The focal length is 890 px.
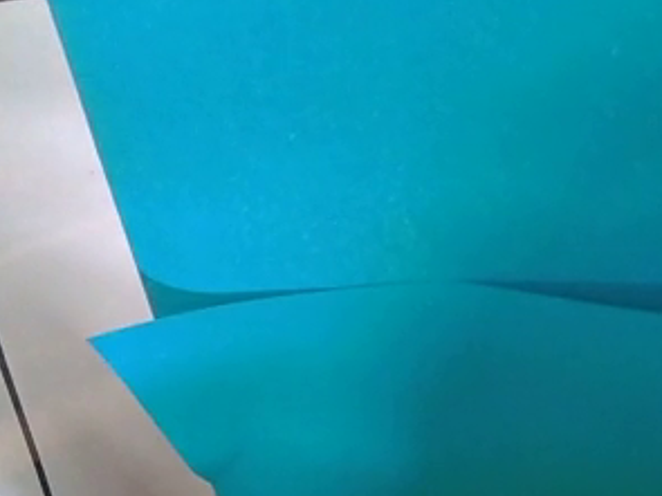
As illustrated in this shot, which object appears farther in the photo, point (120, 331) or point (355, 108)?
point (120, 331)

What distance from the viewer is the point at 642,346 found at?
65 mm

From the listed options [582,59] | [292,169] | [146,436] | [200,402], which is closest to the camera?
[582,59]

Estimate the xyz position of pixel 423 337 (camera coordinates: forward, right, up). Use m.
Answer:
(0.080, 0.008, -0.008)

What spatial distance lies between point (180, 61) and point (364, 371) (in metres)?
0.035

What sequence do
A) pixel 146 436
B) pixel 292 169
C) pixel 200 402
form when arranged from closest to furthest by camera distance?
pixel 292 169
pixel 200 402
pixel 146 436

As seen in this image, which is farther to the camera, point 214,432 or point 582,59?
point 214,432

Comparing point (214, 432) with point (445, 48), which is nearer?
point (445, 48)

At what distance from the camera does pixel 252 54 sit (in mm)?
82

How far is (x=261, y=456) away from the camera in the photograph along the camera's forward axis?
4.02 inches

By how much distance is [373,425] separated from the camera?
0.289 ft

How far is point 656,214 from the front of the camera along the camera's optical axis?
2.37 inches

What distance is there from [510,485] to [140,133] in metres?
0.054

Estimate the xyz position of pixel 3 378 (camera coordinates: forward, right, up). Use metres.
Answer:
(0.161, -0.058, -0.023)

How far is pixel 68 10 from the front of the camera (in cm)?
10.0

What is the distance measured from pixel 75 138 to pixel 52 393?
0.175ft

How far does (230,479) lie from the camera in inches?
4.23

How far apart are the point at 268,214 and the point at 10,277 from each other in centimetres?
6.9

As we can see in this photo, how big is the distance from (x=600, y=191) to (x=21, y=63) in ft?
0.261

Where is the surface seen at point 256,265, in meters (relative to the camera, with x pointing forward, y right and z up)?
(0.094, -0.008, -0.002)

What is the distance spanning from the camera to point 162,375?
4.27 inches

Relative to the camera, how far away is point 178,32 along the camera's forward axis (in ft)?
0.288

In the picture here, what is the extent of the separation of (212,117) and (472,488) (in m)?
0.044
